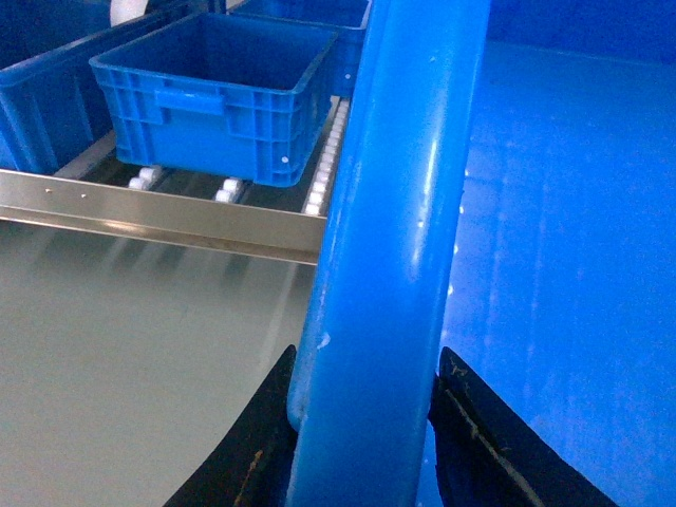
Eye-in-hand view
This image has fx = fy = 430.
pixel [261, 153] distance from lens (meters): 0.640
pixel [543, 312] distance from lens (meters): 0.215
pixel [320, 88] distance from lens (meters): 0.747
